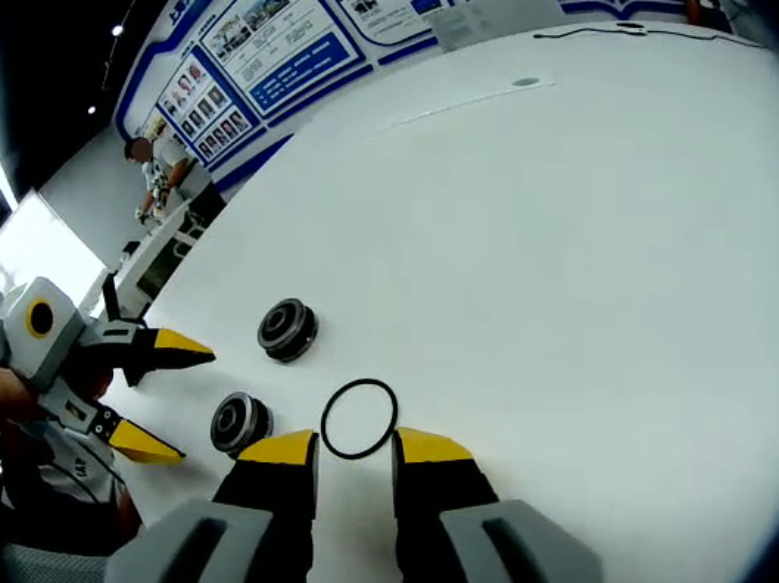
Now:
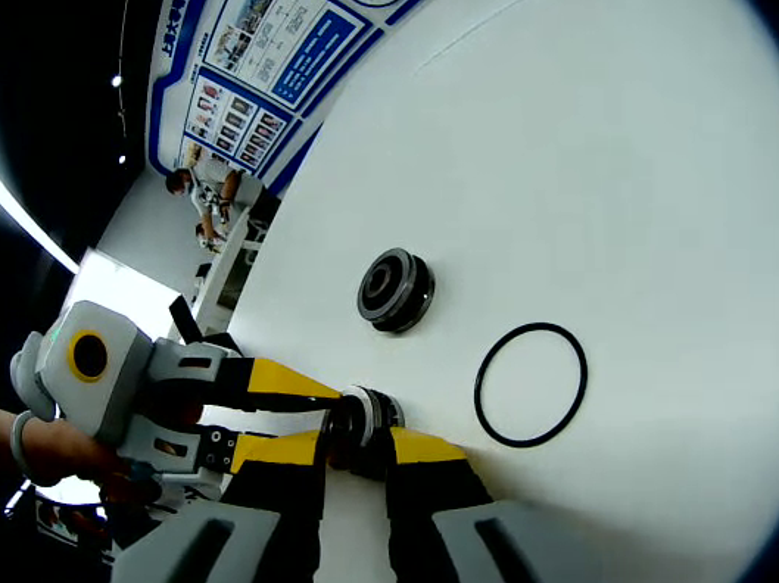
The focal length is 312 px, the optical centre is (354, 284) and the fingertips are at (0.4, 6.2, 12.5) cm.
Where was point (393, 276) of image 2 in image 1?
[287, 319]
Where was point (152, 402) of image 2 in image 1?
[75, 368]
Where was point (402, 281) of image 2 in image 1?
[293, 325]
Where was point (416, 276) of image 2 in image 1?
[303, 323]
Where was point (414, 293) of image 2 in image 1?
[299, 335]
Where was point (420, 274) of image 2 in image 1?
[307, 322]
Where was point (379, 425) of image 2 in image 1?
[252, 427]
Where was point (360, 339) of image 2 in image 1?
[253, 359]
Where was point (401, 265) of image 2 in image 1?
[294, 312]
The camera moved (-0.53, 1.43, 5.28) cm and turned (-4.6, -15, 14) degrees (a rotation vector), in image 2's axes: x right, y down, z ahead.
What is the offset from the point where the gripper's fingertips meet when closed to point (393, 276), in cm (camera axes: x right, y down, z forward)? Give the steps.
Match in image 1: (287, 319)
Lens distortion: too large to triangulate
Estimated depth ≈ 15.2 cm
Right of the camera = (x - centre x) × depth / focal length = (393 - 354) × 15.2 / 312 = 1.9 cm
Down from the camera = (y - centre y) × depth / focal length = (276 - 284) × 15.2 / 312 = -0.4 cm
Offset = (right, down, depth) - fingertips = (1.9, -0.4, 15.2) - (0.4, 6.2, 12.5) = (1.5, -6.6, 2.7) cm
Is that point where the fingertips would close? no
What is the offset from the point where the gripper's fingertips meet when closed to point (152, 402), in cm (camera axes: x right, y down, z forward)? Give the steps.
Match in image 1: (75, 368)
Lens distortion: too large to triangulate
Estimated depth ≈ 15.2 cm
Right of the camera ≈ -12.4 cm
Down from the camera ≈ 7.3 cm
Offset = (right, down, depth) - fingertips = (-12.4, 7.3, 15.2) - (0.4, 6.2, 12.5) = (-12.8, 1.1, 2.7) cm
Is that point where the fingertips would close? no
